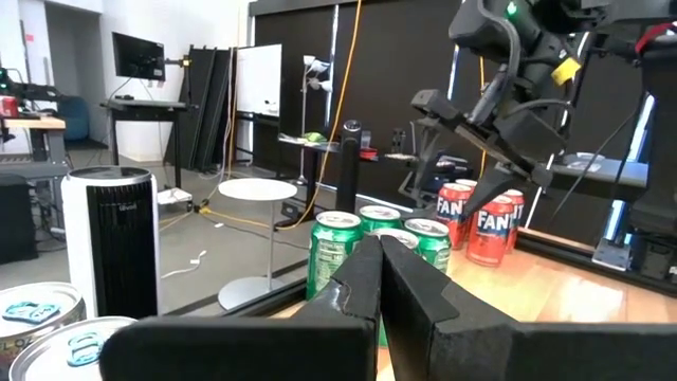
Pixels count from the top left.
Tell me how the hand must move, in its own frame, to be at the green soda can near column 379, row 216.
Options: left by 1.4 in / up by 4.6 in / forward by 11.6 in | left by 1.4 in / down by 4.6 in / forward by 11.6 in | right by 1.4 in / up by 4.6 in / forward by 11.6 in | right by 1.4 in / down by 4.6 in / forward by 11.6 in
right by 1.4 in / down by 4.6 in / forward by 11.6 in
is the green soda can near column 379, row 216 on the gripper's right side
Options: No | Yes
Yes
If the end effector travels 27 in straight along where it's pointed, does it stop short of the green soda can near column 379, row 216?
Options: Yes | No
No
